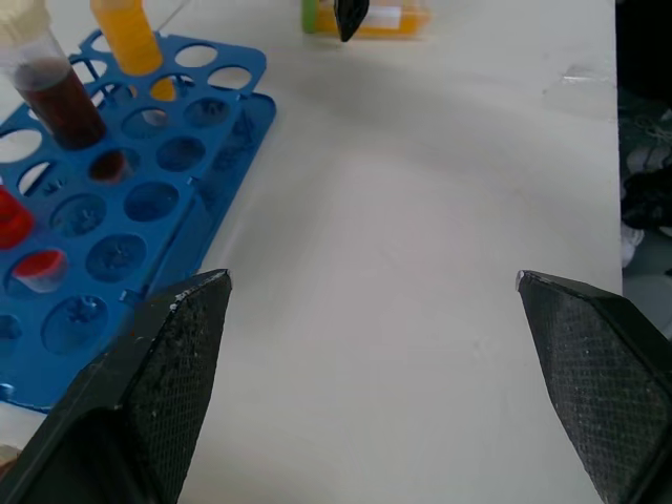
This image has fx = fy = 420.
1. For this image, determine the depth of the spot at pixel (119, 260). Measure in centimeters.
The depth is 20.9 cm.
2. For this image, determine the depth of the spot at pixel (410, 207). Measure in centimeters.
The depth is 26.7 cm.
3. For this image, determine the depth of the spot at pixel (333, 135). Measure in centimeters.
The depth is 30.1 cm.
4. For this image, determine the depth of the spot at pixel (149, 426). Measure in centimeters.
The depth is 6.1 cm.
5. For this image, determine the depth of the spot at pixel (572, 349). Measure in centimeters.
The depth is 7.8 cm.
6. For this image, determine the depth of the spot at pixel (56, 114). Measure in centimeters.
The depth is 21.3 cm.
